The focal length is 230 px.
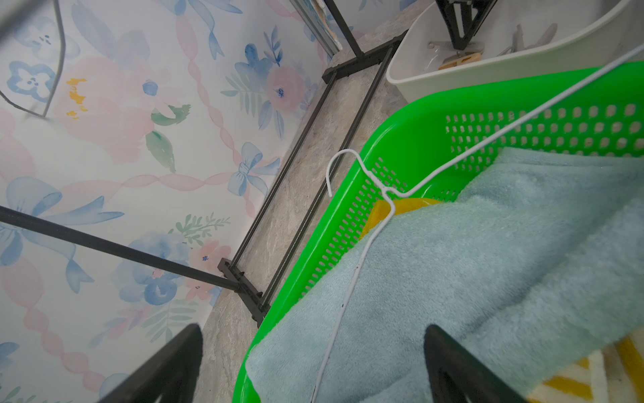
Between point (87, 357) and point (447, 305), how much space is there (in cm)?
64.4

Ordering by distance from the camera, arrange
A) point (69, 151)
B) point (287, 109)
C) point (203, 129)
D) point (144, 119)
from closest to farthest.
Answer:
point (69, 151)
point (144, 119)
point (203, 129)
point (287, 109)

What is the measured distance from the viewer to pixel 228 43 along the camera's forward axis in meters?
0.59

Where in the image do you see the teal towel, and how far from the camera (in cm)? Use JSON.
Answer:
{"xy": [488, 262], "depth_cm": 14.4}

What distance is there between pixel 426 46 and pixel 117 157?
61.8cm

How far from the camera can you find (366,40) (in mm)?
637

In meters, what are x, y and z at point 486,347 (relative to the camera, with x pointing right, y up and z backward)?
(0.084, -0.066, -0.111)

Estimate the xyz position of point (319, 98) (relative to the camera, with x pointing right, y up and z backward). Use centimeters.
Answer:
(0.6, 29.9, -67.9)

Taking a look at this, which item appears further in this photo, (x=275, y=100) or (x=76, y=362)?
(x=275, y=100)

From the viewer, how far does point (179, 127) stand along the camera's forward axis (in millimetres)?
526

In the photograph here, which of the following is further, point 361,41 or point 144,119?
point 361,41

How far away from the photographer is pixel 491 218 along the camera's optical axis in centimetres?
16.6

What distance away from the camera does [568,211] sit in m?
0.14

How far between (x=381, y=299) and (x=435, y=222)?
0.234 ft

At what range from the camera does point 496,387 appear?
0.06 m

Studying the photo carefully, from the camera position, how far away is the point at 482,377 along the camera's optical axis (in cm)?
6.5

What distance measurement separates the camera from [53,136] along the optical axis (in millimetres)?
406

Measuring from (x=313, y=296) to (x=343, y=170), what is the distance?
273 millimetres
